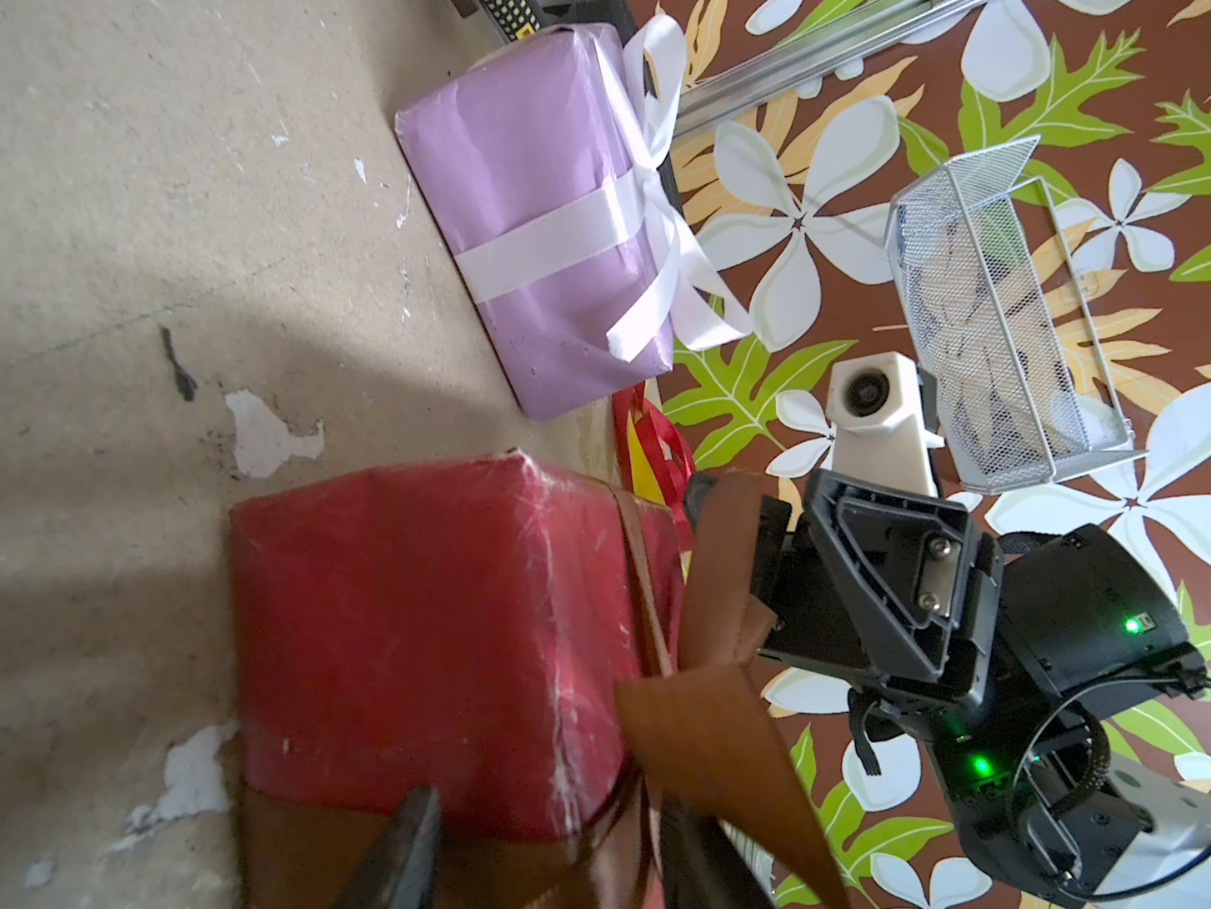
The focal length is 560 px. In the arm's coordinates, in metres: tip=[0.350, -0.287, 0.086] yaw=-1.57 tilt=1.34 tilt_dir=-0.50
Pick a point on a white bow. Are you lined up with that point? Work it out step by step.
White bow: pixel (626, 206)
Where the gripper would land, going straight down: (559, 812)
Gap right in the picture ~ 0.038 m
Gap up in the picture ~ 0.207 m
Picture right, in the arm's axes = (cos(yaw), sin(yaw)) = (cos(-1.57), sin(-1.57)) = (0.001, -1.000)
Picture up, in the arm's axes = (-sin(yaw), cos(yaw)) = (1.000, 0.001)
Move = gap right * picture right + gap up * picture up = 0.038 * (0.001, -1.000) + 0.207 * (1.000, 0.001) = (0.207, -0.038) m
Goal = tip + move = (0.350, -0.287) + (0.207, -0.038) = (0.557, -0.325) m
Length of the move = sqrt(0.207**2 + (-0.038)**2) = 0.210 m
Lined up (within 0.02 m)? 0.210 >= 0.02, so no
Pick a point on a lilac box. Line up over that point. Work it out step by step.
Lilac box: pixel (509, 140)
Where the gripper would land, going straight down: (559, 812)
Gap right in the picture ~ -0.001 m
Gap up in the picture ~ 0.216 m
Picture right, in the arm's axes = (cos(yaw), sin(yaw)) = (cos(-1.57), sin(-1.57)) = (0.001, -1.000)
Picture up, in the arm's axes = (-sin(yaw), cos(yaw)) = (1.000, 0.001)
Move = gap right * picture right + gap up * picture up = -0.001 * (0.001, -1.000) + 0.216 * (1.000, 0.001) = (0.216, 0.001) m
Goal = tip + move = (0.350, -0.287) + (0.216, 0.001) = (0.566, -0.286) m
Length of the move = sqrt(0.216**2 + 0.001**2) = 0.216 m
Already lined up (within 0.02 m)? 0.216 >= 0.02, so no
